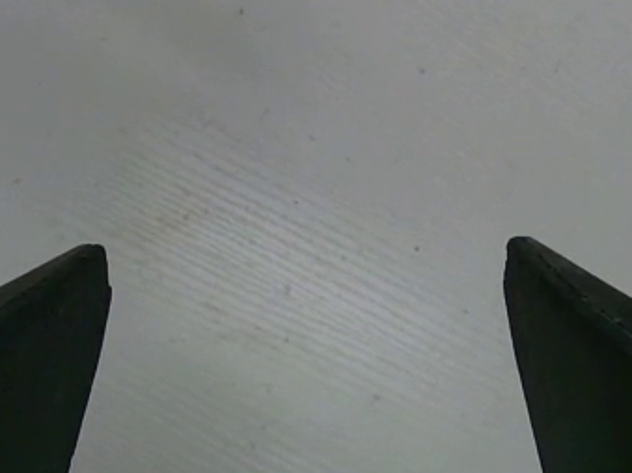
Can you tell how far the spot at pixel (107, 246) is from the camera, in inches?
11.3 inches, roughly.
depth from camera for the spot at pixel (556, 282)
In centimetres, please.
It's roughly 11.6 centimetres from the lens.
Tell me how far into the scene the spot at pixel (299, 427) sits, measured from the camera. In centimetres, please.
Somewhere near 29.8 centimetres.
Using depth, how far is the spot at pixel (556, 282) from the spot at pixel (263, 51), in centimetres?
Somewhere around 22.7 centimetres.
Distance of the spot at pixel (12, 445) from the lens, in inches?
4.3 inches.
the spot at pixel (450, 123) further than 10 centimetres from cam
Yes.
